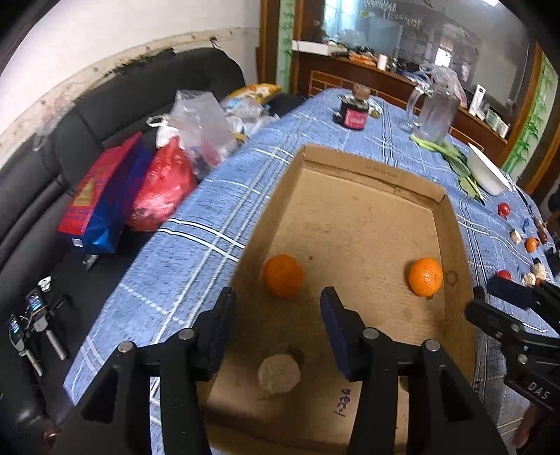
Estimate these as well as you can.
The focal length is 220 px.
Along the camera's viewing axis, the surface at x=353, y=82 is 81 cm out.
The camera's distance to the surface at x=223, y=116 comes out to 63 cm.
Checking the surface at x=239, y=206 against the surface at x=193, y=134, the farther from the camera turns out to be the surface at x=193, y=134.
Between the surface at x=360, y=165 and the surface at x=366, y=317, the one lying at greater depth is the surface at x=360, y=165.
